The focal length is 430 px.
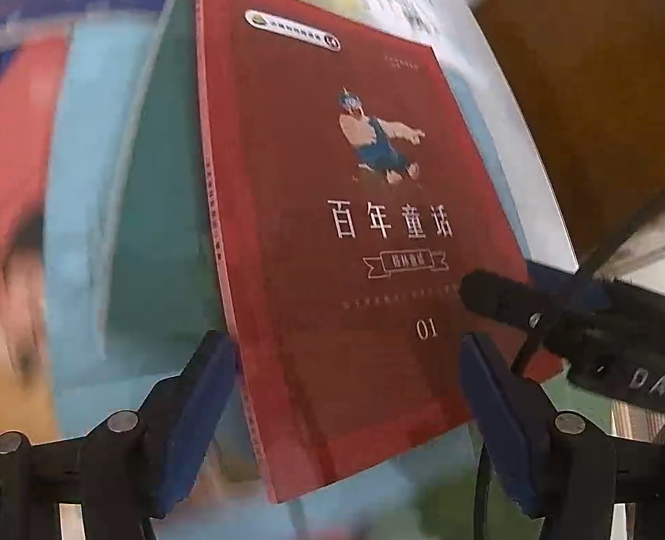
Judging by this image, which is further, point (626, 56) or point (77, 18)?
point (626, 56)

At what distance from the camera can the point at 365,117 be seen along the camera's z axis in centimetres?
19.3

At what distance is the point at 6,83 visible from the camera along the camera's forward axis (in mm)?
114

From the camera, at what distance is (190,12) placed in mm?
161

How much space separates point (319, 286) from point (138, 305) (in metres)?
0.062

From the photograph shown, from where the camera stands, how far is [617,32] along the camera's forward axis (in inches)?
12.22

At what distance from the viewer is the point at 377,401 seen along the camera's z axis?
146 millimetres

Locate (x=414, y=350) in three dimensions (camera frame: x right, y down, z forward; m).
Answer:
(0.032, 0.032, 0.162)

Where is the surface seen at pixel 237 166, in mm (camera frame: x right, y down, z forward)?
(-34, -36, 144)

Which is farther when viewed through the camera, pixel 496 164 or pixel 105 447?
pixel 496 164

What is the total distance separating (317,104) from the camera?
0.582 ft

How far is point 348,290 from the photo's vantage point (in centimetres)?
15.5

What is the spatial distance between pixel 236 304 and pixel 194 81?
0.300 feet

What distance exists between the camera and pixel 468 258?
199 millimetres

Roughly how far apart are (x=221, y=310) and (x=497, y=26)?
20.02 inches

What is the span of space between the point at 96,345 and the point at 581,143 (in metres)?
0.443

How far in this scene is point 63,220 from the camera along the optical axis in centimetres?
11.6

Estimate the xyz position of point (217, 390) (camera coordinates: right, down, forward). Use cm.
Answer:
(-2.9, 3.1, 10.2)

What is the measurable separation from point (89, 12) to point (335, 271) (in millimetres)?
153

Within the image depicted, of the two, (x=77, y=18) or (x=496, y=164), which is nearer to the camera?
(x=77, y=18)

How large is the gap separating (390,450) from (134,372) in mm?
90

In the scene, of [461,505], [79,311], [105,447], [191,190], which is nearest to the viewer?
[105,447]

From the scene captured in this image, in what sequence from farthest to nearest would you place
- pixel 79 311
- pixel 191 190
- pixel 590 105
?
1. pixel 590 105
2. pixel 191 190
3. pixel 79 311
